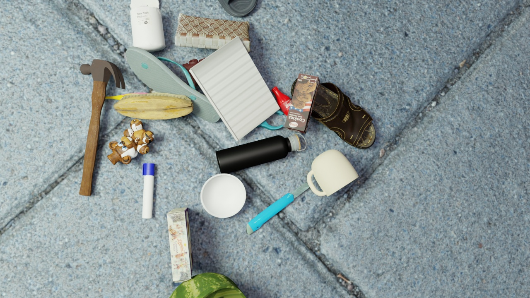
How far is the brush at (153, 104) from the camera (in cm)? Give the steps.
Edge pixels: (113, 106), (193, 106)
Actual size parallel to the image plane ≈ 19.3 cm
Size in pixels = 193 − 113 = 80 px
Focal length ≈ 380 px
Distance = focal length × actual size / size in pixels = 380 × 19.3 / 80 = 91.7 cm
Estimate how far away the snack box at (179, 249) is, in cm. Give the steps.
Edge pixels: (176, 208), (183, 281)
Actual size parallel to the image plane ≈ 16.8 cm
Size in pixels = √((183 − 176)² + (281 − 208)²) = 73 px
Distance = focal length × actual size / size in pixels = 380 × 16.8 / 73 = 87.5 cm
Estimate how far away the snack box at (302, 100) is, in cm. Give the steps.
Edge pixels: (308, 75), (294, 130)
Actual size parallel to the image plane ≈ 14.3 cm
Size in pixels = √((308 − 294)² + (130 − 75)²) = 57 px
Distance = focal length × actual size / size in pixels = 380 × 14.3 / 57 = 95.3 cm
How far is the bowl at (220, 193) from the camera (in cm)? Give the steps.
Edge pixels: (200, 195), (246, 195)
Actual size parallel to the image plane ≈ 11.5 cm
Size in pixels = 246 − 200 = 46 px
Distance = focal length × actual size / size in pixels = 380 × 11.5 / 46 = 95.0 cm
